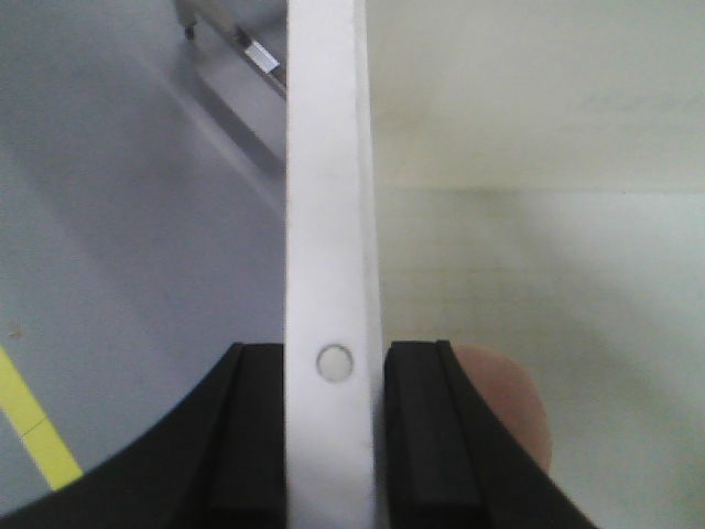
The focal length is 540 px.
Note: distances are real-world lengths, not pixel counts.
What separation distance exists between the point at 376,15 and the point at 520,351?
0.220 metres

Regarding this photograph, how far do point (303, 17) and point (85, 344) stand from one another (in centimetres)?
111.2

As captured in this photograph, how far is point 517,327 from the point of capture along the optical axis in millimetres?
336

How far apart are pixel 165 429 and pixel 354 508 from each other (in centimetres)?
3.1

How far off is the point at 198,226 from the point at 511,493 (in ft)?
3.790

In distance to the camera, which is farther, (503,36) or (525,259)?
(525,259)

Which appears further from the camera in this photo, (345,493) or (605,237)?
(605,237)

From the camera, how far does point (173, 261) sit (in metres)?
1.156

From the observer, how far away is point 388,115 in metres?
0.276

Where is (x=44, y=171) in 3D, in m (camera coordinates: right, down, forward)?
(-0.635, -0.148, 1.180)

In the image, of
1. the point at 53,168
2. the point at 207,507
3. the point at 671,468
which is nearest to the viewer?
the point at 207,507

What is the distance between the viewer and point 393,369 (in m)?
0.100

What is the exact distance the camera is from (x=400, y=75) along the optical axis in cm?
24.2

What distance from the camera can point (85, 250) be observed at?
1.144 meters

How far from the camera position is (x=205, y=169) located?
1.196 m

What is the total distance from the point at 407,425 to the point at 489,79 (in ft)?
0.660

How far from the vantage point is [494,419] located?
0.293 feet

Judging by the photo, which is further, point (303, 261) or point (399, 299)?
point (399, 299)

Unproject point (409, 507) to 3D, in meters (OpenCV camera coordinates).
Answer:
(0.009, 0.036, 0.074)

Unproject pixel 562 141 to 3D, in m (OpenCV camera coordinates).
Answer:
(0.123, -0.055, 0.303)

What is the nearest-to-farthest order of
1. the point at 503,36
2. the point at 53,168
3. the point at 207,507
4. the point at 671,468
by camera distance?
the point at 207,507 < the point at 503,36 < the point at 671,468 < the point at 53,168

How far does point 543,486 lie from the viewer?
7.4 cm

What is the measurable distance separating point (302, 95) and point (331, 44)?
0.013m
